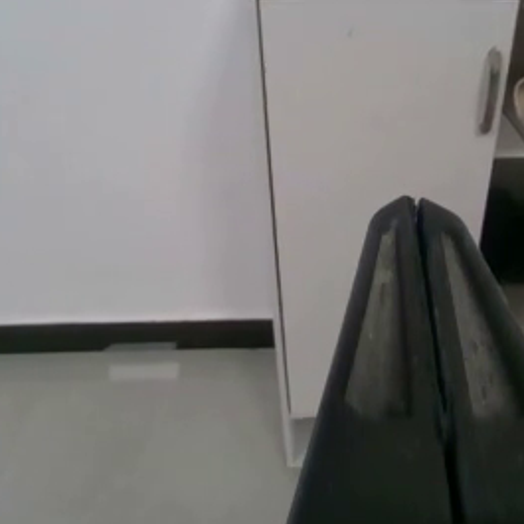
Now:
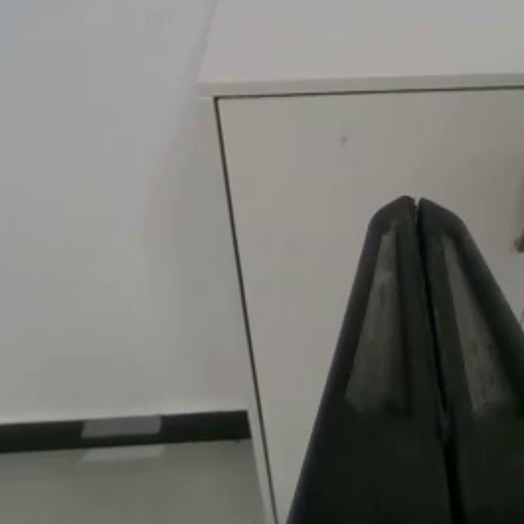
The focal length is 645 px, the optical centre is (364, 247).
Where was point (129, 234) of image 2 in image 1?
[172, 148]
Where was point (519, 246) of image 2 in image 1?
[481, 129]
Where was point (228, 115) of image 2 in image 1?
[267, 13]
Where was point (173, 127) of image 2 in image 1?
[213, 54]
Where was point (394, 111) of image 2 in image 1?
[387, 13]
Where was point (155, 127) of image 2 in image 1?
[198, 54]
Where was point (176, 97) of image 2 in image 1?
[217, 29]
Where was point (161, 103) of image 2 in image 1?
[204, 34]
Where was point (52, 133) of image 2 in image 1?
[115, 56]
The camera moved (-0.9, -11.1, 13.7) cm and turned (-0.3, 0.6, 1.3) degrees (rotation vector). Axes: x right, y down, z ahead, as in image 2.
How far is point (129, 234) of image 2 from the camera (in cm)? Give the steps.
Match in image 1: (172, 148)
Lens distortion: small
Without the rotation = (172, 148) rotated by (0.3, -0.6, -1.3) degrees = (162, 149)
Parallax in y = 149 - 234 = -85 px
Pixels from centre = 149 - 247 = -98 px
Depth = (focal length * move down - pixels from centre * move ahead) / parallax = (645 * (-11.1) - (-98) * 13.7) / (-85) = (-7159.5 - (-1342.6)) / (-85) = -5816.9 / (-85) = 68.4 cm
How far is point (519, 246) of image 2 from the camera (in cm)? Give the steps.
Match in image 1: (481, 129)
Lens distortion: small
Without the rotation = (481, 129) rotated by (0.3, -0.6, -1.3) degrees = (471, 123)
Parallax in y = 123 - 246 = -123 px
Pixels from centre = 123 - 247 = -124 px
Depth = (focal length * move down - pixels from centre * move ahead) / parallax = (645 * (-11.1) - (-124) * 13.7) / (-123) = (-7159.5 - (-1698.8)) / (-123) = -5460.7 / (-123) = 44.4 cm
